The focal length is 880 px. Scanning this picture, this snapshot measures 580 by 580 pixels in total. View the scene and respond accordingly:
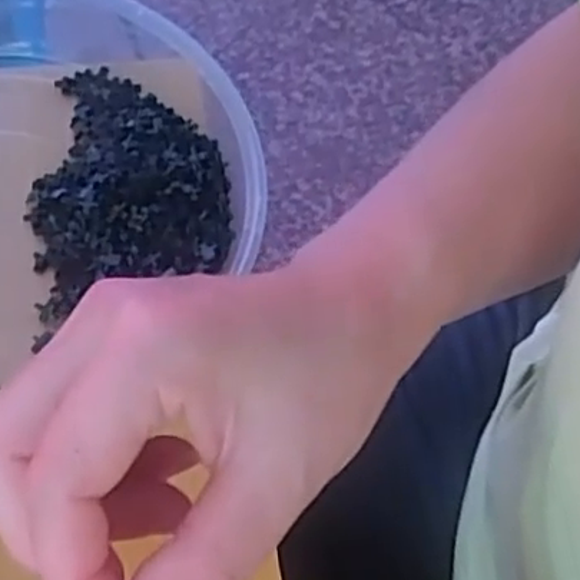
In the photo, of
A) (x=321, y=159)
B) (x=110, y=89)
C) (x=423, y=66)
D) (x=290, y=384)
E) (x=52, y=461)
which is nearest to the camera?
(x=52, y=461)

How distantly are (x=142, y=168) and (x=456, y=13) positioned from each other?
1.161 meters

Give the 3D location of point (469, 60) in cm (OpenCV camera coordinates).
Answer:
(26.4, -34.3, 134.7)

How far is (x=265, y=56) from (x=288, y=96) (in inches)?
3.48

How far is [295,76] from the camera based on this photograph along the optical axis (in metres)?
1.225

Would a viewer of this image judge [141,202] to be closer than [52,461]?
No

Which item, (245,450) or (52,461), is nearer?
(52,461)

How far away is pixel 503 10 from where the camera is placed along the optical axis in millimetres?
1479

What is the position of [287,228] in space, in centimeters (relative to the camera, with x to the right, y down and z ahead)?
(-0.5, -7.4, 106.3)

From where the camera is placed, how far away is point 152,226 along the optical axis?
37.3 cm

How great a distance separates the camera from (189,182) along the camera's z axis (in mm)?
381

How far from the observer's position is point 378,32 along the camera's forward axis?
1346 mm

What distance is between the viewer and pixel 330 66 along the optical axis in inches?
49.56

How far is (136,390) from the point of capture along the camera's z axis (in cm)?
18.4

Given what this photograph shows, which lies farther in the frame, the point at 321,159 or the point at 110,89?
the point at 321,159

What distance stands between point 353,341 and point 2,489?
0.295 ft

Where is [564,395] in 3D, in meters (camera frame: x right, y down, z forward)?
(0.075, 0.029, 0.254)

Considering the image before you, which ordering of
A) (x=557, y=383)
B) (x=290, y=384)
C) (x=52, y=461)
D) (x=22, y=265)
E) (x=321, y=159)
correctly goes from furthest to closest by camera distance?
(x=321, y=159)
(x=22, y=265)
(x=557, y=383)
(x=290, y=384)
(x=52, y=461)

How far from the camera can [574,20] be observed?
0.378 metres

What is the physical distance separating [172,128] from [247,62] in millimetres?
862

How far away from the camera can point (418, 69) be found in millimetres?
1314

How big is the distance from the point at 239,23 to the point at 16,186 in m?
0.958

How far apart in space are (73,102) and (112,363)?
269 millimetres
